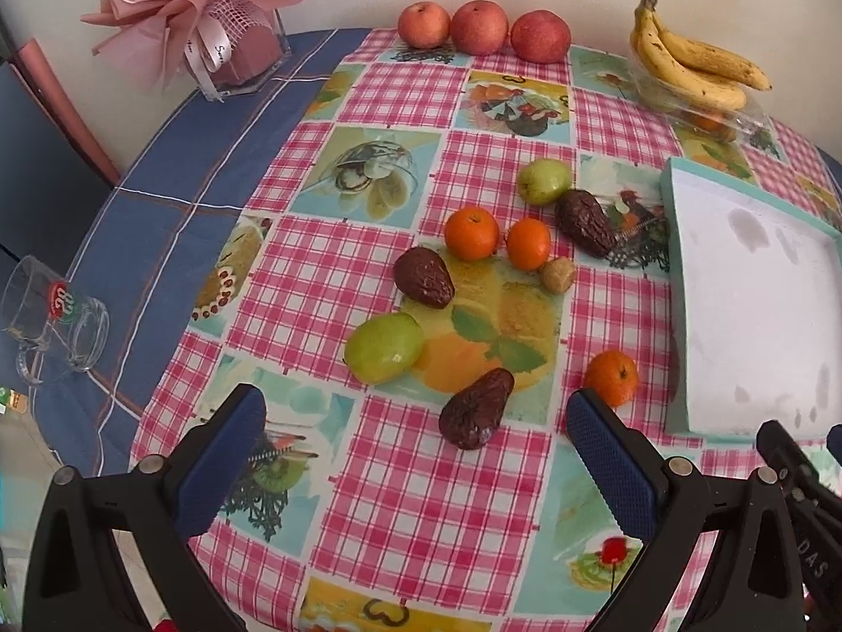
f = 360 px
in the photo, does the green fruit @ 384,346 have to go down or up to get to the tangerine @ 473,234?
up
When the tangerine is moved to the wrinkled date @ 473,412, is the motion up or down in the image?
down
Hey, can you tell me if the tangerine is wider than 1.9 inches?
No
Does the width of the green fruit @ 384,346 exceed 3 inches?
No
